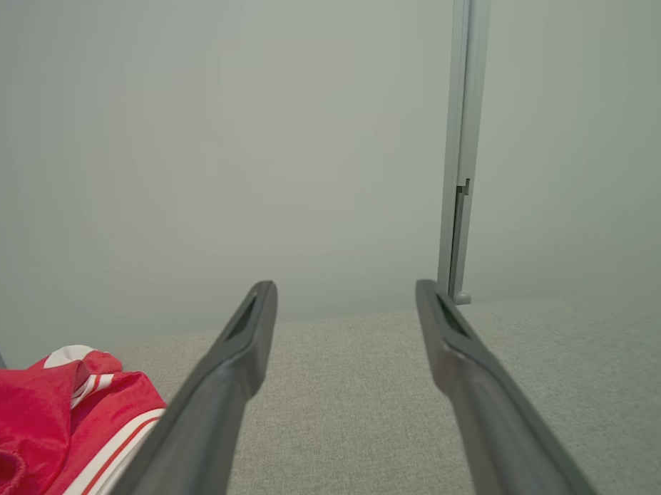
In terms of distance to the camera, between the garment near (19,427) and point (647,330) the larger belongs to point (647,330).
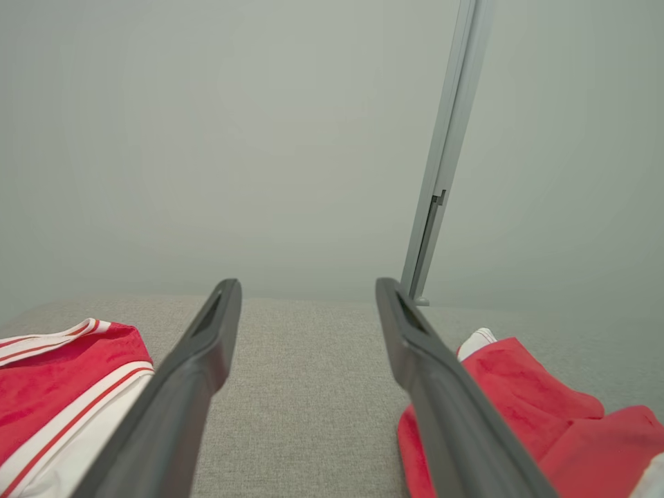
In terms of distance to the camera, between the garment near (538,416) and point (68,254) the larger belongs to point (68,254).
